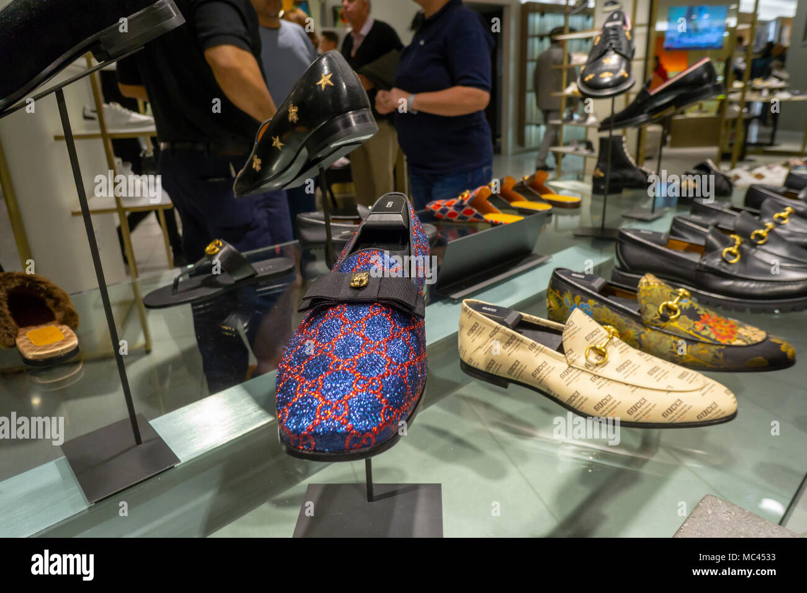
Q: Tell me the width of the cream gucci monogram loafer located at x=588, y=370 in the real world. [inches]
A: Roughly 3.7 inches.
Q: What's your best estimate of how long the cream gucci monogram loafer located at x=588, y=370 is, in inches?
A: Roughly 11.9 inches.
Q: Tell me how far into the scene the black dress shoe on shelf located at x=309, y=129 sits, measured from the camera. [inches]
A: Roughly 28.8 inches.
